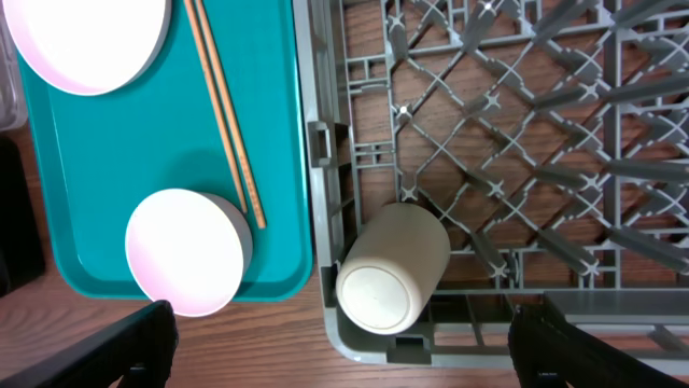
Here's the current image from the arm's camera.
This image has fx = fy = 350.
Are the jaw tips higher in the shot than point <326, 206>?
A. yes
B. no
B. no

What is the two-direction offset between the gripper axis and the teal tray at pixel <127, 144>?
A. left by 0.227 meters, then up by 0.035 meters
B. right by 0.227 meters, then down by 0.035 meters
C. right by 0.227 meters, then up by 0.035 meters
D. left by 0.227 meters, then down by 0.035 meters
D. left by 0.227 meters, then down by 0.035 meters

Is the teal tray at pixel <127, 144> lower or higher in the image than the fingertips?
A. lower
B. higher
B. higher

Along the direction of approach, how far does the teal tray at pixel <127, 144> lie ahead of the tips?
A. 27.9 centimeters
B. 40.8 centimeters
A. 27.9 centimeters

